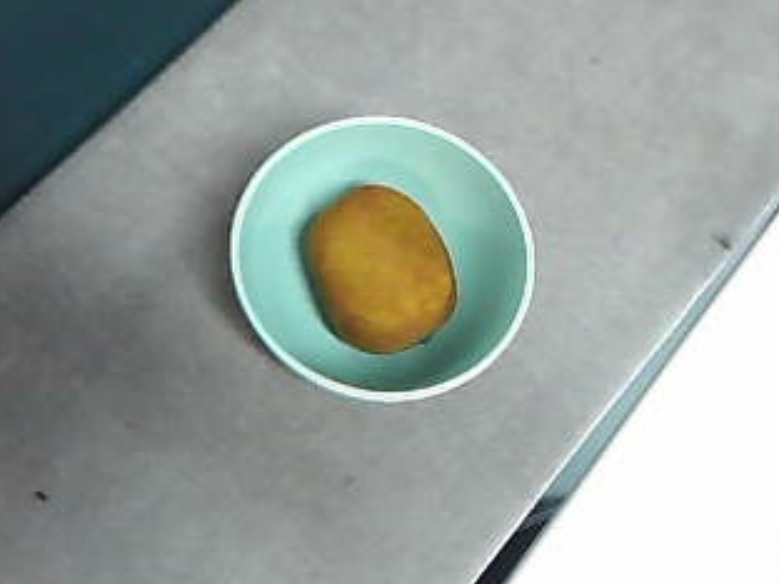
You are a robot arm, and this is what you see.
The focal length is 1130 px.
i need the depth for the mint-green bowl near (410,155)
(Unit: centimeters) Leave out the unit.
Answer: 47.4
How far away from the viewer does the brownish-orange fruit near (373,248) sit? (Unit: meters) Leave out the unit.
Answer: 0.455
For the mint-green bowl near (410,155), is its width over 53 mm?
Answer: yes
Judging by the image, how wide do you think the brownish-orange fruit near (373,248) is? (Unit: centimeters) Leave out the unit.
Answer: 5.4
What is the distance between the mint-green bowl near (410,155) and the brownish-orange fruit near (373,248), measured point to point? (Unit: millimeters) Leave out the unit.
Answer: 47
